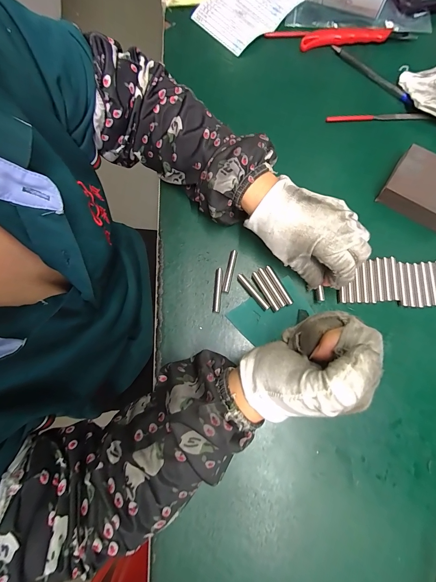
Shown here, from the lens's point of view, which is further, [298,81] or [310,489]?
[298,81]

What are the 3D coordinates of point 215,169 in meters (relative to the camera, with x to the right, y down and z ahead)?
(-0.002, -0.114, 0.256)

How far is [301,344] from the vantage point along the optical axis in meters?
0.197

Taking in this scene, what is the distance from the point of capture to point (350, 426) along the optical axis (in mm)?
259

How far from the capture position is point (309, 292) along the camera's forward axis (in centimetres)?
29.3

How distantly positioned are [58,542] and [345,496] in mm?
231

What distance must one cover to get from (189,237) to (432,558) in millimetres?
377

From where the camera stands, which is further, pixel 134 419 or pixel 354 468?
pixel 354 468

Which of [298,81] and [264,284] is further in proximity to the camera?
[298,81]

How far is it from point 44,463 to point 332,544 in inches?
9.75

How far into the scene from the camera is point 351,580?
0.233 meters

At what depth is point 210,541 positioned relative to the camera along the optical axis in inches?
9.47

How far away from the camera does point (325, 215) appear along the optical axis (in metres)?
0.244

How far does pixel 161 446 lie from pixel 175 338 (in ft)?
0.354

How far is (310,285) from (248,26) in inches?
15.29

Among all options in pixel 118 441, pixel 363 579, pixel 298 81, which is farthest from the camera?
pixel 298 81

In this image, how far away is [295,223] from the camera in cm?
24.3

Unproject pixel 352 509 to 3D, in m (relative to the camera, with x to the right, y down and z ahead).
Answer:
(0.119, 0.195, 0.242)

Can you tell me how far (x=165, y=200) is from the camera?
32.4cm

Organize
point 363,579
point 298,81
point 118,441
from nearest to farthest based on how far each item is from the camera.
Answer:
point 118,441, point 363,579, point 298,81

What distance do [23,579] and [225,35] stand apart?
0.604m

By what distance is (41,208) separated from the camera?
0.635 ft

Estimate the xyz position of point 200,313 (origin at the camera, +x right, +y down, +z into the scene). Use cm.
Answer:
(-1.9, 2.5, 29.1)
